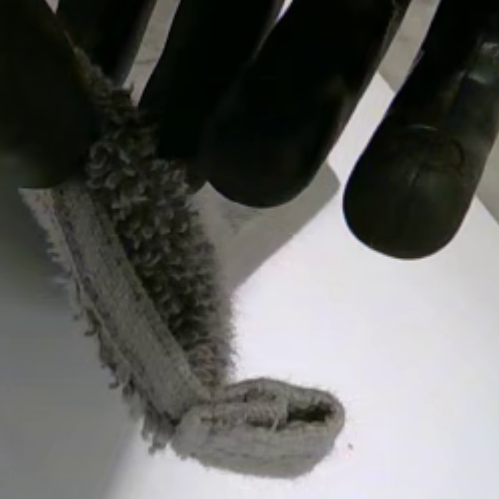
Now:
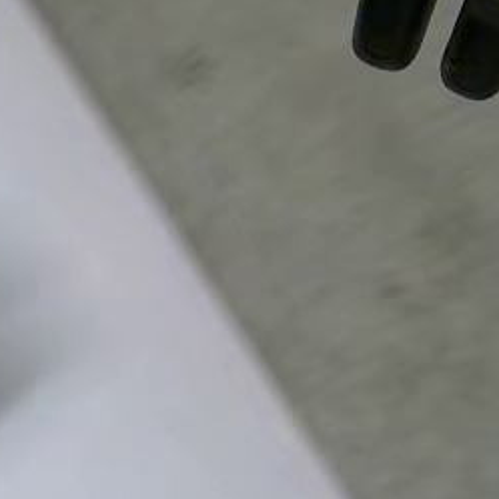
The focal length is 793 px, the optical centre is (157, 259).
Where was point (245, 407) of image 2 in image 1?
[498, 261]
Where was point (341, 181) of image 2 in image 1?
out of view
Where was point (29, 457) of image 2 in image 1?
[358, 269]
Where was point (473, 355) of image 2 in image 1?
out of view
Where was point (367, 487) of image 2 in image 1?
out of view
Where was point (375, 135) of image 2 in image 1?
out of view
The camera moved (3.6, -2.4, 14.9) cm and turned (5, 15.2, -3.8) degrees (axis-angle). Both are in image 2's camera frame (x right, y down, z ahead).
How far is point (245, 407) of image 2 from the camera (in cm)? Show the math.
Same point in image 1: (498, 261)
Lens distortion: small
Corrected for the turn = (498, 261) rotated by (-5, -15.2, 3.8) degrees = (267, 343)
Disparity in y = 343 - 407 = -64 px
Pixels from centre = 343 - 259 = 84 px
Depth = (focal length * move down - pixels from centre * move ahead) / disparity = (793 * (-2.4) - 84 * 14.9) / (-64) = (-1903.2 - 1251.6) / (-64) = -3154.8 / (-64) = 49.3 cm
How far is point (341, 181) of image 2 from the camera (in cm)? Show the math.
Same point in image 1: out of view, so can't triangulate
Estimated depth ≈ 52.5 cm
